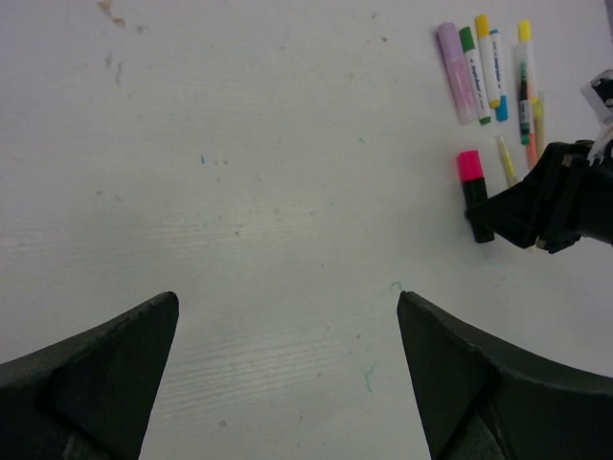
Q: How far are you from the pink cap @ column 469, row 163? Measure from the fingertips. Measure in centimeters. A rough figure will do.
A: 34 centimeters
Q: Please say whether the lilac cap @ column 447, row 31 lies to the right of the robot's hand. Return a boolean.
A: true
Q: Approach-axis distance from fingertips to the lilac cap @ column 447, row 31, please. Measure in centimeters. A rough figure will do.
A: 38 centimeters
